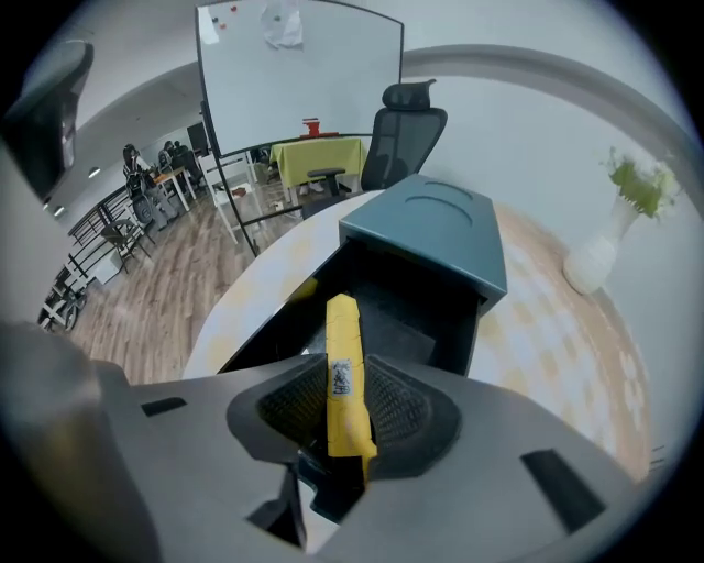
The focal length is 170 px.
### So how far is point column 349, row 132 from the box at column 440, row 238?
Approx. 1176 mm.

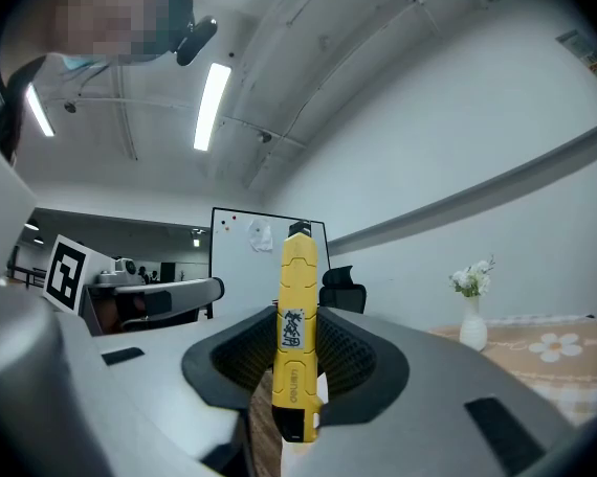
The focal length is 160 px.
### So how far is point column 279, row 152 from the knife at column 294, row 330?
Approx. 2739 mm.

